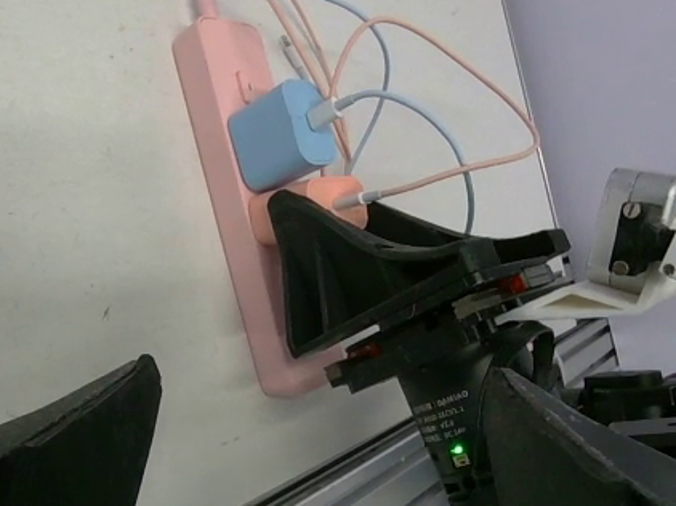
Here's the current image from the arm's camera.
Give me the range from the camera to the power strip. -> 32.0 centimeters.
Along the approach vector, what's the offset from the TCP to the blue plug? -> 16.4 centimeters.
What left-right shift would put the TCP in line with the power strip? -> 6.0 centimeters left.
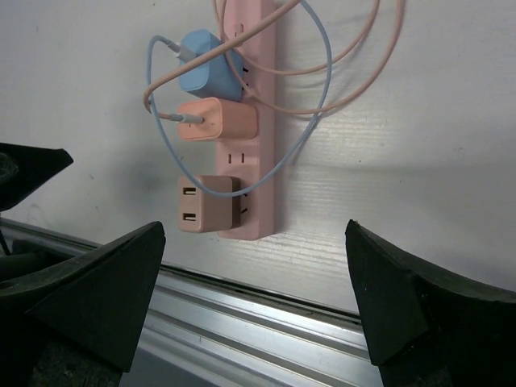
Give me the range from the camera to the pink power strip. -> 24.4 centimeters.
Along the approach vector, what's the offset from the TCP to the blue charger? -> 11.4 centimeters.
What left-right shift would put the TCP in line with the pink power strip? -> 0.9 centimeters left.
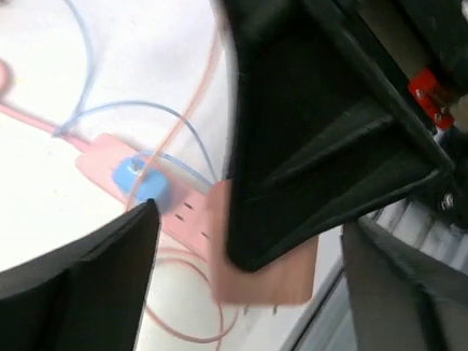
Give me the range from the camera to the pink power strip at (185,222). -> 36.4 centimeters.
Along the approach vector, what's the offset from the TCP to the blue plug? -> 11.5 centimeters.
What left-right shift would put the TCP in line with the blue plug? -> 8.3 centimeters left.
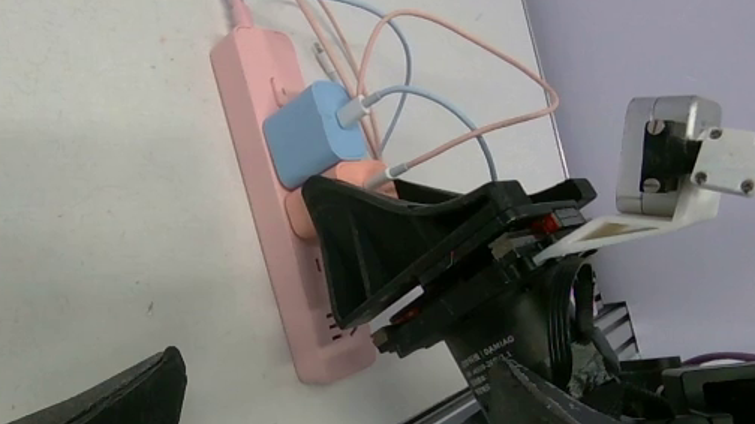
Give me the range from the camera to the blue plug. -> 29.3 centimeters.
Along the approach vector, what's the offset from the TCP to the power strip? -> 21.8 centimeters.
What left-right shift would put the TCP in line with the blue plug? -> 2.3 centimeters left.
